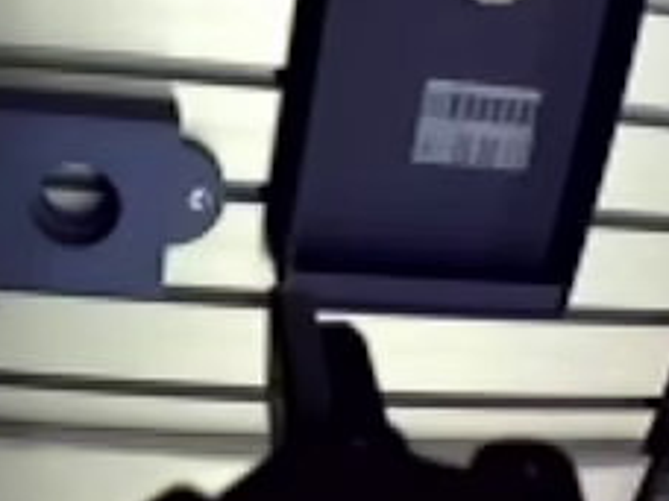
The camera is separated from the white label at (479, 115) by 44.4 cm.
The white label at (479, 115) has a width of 3.6 cm.
